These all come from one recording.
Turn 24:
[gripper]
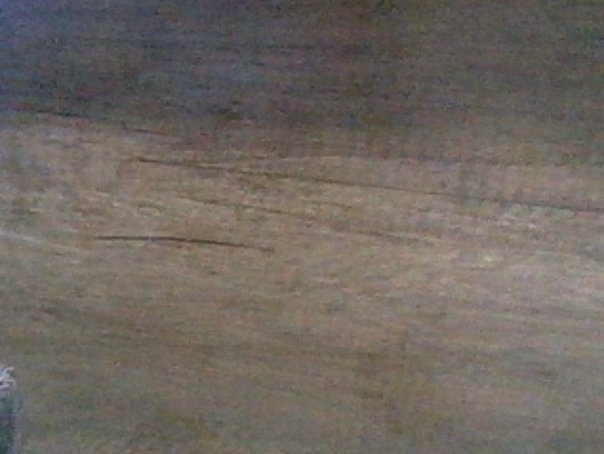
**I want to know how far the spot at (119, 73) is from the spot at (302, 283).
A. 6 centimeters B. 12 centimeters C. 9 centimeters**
B

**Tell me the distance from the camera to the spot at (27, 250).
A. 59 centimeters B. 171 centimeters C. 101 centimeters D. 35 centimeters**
D

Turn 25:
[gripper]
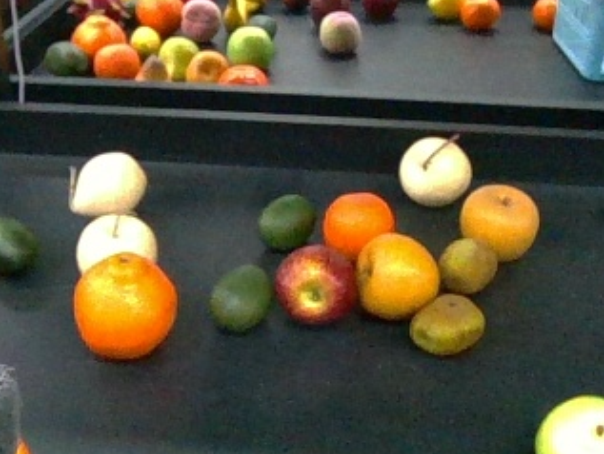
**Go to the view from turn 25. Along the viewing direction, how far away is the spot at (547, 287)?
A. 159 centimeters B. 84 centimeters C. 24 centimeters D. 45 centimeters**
B

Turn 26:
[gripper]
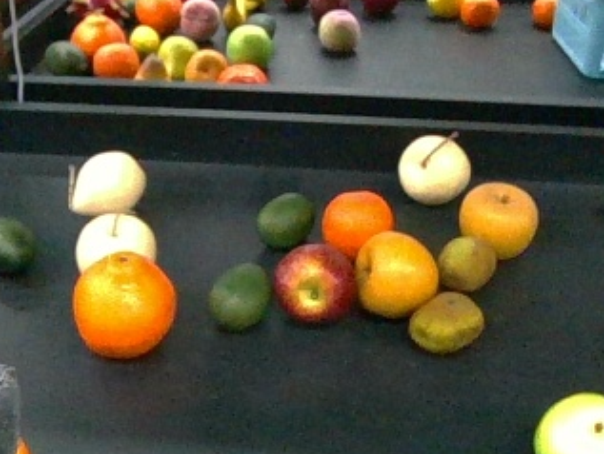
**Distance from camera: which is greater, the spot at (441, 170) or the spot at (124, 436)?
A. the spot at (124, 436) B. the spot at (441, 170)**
B

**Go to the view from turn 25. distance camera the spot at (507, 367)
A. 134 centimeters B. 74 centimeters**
B

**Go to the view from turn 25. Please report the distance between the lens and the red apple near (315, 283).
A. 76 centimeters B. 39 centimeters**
A

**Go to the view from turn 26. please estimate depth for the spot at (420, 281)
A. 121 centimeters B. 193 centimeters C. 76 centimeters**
C

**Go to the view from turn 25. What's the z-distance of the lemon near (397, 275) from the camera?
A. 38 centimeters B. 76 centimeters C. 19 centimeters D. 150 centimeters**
B

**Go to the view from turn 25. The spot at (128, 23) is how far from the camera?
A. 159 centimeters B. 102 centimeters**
A

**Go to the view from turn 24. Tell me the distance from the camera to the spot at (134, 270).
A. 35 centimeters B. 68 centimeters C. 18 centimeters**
A

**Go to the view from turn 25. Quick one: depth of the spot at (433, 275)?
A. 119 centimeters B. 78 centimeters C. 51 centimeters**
B

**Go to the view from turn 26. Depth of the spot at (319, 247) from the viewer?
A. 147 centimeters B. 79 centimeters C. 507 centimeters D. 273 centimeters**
B

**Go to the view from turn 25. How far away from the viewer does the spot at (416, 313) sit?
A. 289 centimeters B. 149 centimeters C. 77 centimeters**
C

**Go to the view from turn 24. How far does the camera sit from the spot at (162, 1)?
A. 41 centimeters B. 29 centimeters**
B

